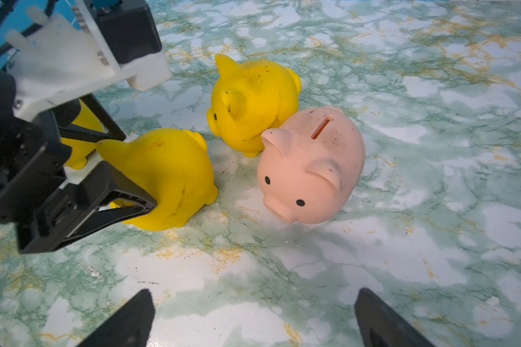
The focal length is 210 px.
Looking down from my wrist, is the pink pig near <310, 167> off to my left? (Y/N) N.
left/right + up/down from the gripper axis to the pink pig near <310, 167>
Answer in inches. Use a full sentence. The alignment correction needed for the pink pig near <310, 167> in gripper coordinates is 2.0 in to the right and 0.8 in up.
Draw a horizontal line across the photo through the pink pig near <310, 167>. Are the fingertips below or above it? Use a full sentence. In the photo, the fingertips are below the pink pig near <310, 167>.
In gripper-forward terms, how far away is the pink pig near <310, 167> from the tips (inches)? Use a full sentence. The axial distance from the jaws to the pink pig near <310, 167> is 3.8 in.
